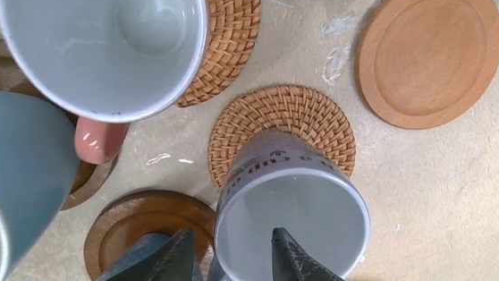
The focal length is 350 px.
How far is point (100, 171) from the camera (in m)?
0.23
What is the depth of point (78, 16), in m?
0.14
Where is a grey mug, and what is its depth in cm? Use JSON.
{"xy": [292, 218], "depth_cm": 20.1}
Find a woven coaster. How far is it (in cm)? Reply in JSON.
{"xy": [278, 115], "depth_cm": 22.3}
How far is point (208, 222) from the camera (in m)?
0.25
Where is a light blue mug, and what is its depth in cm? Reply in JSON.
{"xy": [3, 182], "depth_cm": 12.9}
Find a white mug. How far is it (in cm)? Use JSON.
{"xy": [105, 30], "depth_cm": 17.2}
